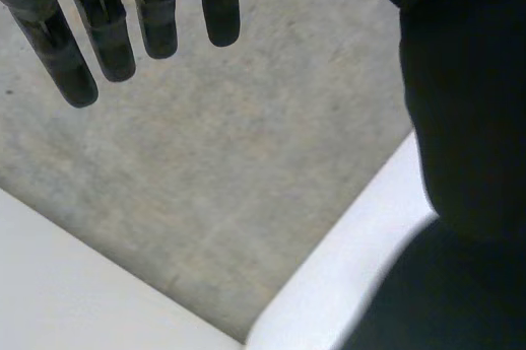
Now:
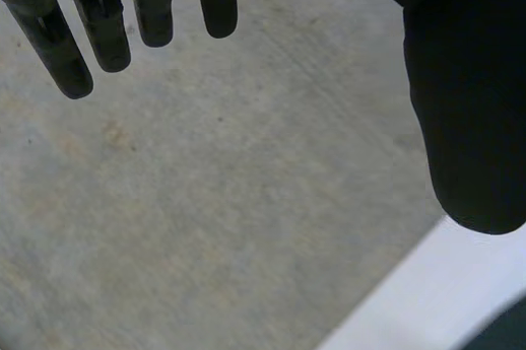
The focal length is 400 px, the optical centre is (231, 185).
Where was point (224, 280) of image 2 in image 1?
[249, 98]
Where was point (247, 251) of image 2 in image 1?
[268, 57]
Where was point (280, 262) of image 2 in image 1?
[310, 62]
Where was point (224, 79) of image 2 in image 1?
out of view
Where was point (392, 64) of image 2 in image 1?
out of view
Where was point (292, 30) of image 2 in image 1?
out of view
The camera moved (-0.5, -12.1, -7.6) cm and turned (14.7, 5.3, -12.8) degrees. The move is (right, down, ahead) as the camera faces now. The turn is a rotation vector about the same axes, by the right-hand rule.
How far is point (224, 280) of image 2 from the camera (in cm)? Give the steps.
Same point in image 1: (249, 98)
Lens distortion: small
Corrected for the turn = (249, 98) rotated by (-14.7, -5.3, 12.8) degrees = (219, 203)
Disparity in y = 203 - 280 = -77 px
Pixels from centre = 203 - 185 = 18 px
Depth = (focal length × move down - pixels from centre × move ahead) / disparity = (400 × (-12.1) - 18 × (-7.6)) / (-77) = (-4840 - (-136.8)) / (-77) = -4703.2 / (-77) = 61.1 cm
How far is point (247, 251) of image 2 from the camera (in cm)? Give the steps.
Same point in image 1: (268, 57)
Lens distortion: small
Corrected for the turn = (268, 57) rotated by (-14.7, -5.3, 12.8) degrees = (245, 170)
Disparity in y = 170 - 251 = -81 px
Pixels from centre = 170 - 185 = -15 px
Depth = (focal length × move down - pixels from centre × move ahead) / disparity = (400 × (-12.1) - (-15) × (-7.6)) / (-81) = (-4840 - 114) / (-81) = -4954 / (-81) = 61.2 cm
